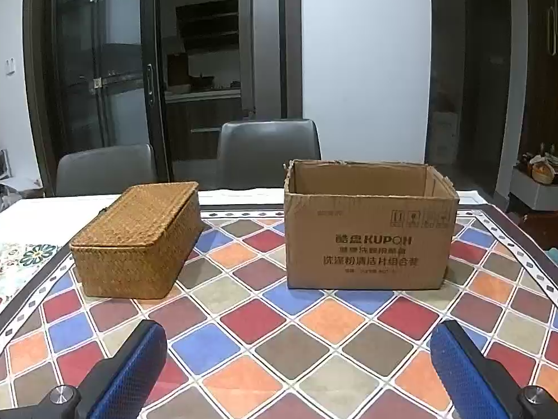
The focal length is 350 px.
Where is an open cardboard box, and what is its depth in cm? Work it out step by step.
Location: (367, 228)
Edges: (284, 224), (454, 226)
Span in pixels = √((454 - 284)² + (226 - 224)²) = 170 px
Real span ≈ 23.0 cm
Depth = focal length · real span / span in pixels = 350 · 23.0 / 170 = 47.4 cm
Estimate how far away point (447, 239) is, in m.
0.444
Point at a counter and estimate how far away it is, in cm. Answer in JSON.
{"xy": [303, 408], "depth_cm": 31.9}
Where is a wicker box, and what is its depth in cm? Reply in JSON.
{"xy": [137, 234], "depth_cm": 46.9}
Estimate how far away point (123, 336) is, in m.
0.404
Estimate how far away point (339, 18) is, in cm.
131.2
